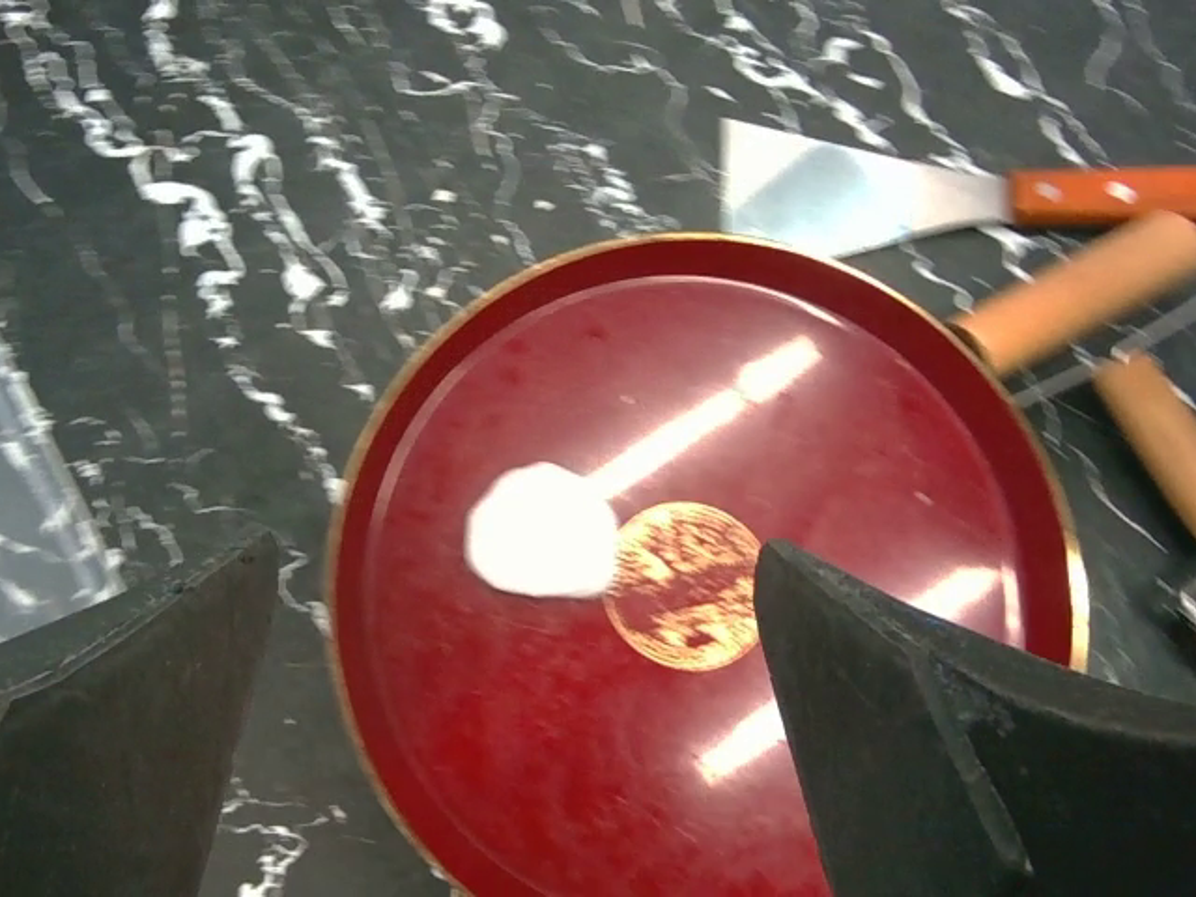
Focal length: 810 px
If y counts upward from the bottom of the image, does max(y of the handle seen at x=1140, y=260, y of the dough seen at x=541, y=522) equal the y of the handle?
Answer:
Yes
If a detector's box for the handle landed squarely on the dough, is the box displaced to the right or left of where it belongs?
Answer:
Left
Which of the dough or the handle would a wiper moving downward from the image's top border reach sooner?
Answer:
The handle
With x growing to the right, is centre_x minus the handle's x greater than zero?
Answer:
No
